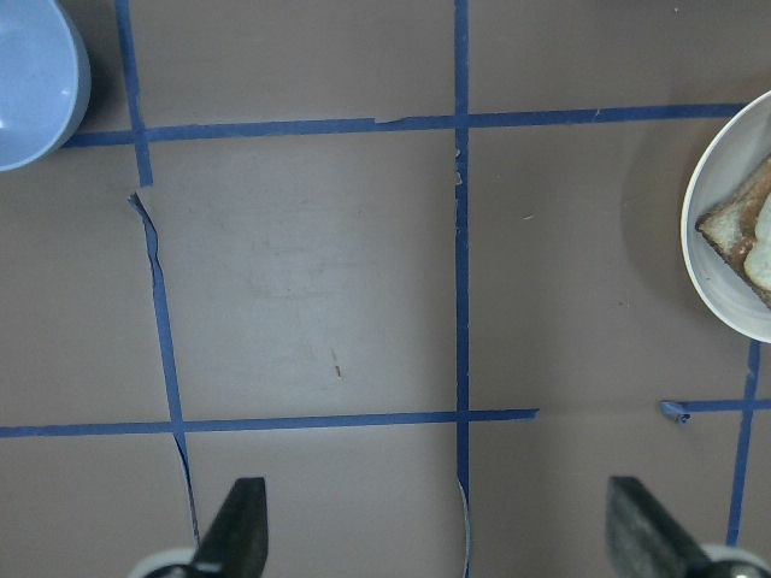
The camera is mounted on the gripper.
Along the tool axis, the bread located at x=737, y=228 sits beyond the tool tip by twenty-six centimetres.
The horizontal and vertical correction to target the bread located at x=737, y=228 is twenty-four centimetres right and eight centimetres up.
